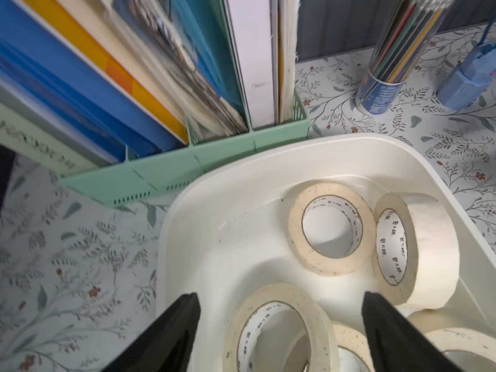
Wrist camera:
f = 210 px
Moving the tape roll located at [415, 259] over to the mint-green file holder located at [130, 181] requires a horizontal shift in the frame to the left.
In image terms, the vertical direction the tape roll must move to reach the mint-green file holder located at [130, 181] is up.
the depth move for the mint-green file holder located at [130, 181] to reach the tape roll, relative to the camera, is closer
